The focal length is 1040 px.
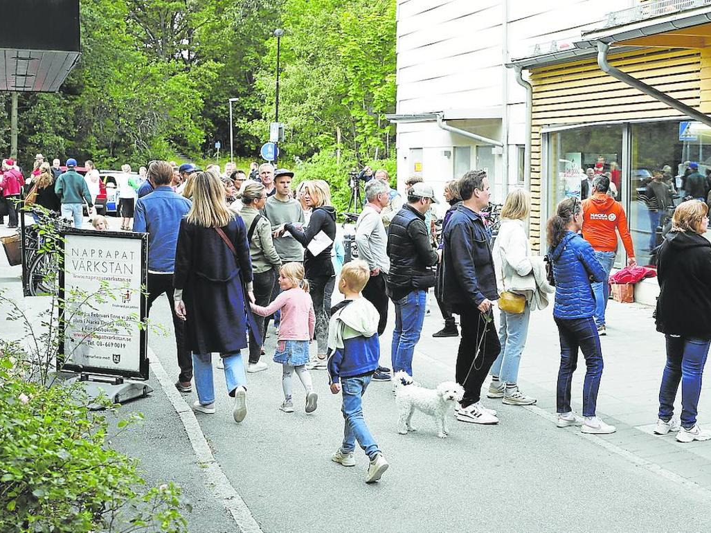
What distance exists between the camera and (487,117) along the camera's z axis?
70.0ft

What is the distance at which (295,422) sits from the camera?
8.30 m

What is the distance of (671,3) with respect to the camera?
1203 cm

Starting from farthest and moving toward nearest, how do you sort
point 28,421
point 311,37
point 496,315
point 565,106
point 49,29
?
1. point 311,37
2. point 565,106
3. point 496,315
4. point 49,29
5. point 28,421

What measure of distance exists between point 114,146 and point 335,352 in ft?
171

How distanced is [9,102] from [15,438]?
4956cm

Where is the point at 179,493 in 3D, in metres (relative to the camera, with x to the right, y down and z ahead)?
(-0.77, 0.99, 4.56)

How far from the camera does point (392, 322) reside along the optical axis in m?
14.0

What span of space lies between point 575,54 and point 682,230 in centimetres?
985

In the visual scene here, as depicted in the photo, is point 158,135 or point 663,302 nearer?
point 663,302

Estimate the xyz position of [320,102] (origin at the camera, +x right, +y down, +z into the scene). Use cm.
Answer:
(-150, -695, 4414)

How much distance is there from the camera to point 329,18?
147 ft

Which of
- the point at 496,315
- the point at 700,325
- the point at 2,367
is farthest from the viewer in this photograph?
the point at 496,315

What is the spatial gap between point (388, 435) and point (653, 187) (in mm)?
9393

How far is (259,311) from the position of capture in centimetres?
868

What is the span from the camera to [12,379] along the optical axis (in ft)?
17.5

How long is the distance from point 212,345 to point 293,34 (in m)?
41.9

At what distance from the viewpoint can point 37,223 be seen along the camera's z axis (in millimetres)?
8353

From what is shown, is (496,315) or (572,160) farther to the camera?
(572,160)

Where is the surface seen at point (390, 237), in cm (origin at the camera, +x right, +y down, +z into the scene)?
(30, -26, 909)

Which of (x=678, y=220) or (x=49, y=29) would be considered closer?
(x=678, y=220)

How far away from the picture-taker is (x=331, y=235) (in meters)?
10.4

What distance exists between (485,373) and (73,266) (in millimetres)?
3528
